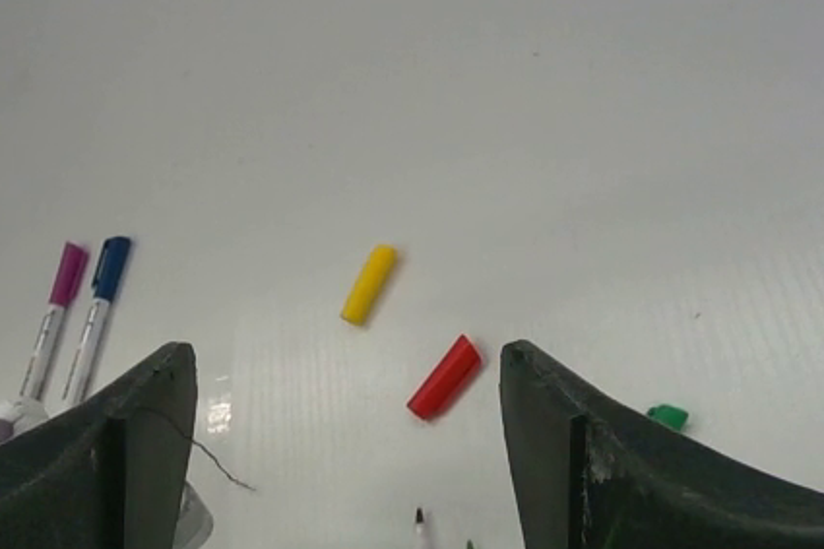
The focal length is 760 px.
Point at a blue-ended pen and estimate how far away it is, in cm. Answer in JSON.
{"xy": [117, 247], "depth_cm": 46.1}
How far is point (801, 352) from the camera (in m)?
0.292
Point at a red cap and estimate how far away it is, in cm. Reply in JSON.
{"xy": [462, 359], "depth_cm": 34.1}
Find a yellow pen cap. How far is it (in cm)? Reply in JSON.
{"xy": [380, 262], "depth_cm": 37.9}
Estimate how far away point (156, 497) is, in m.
0.118
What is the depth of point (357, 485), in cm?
34.6
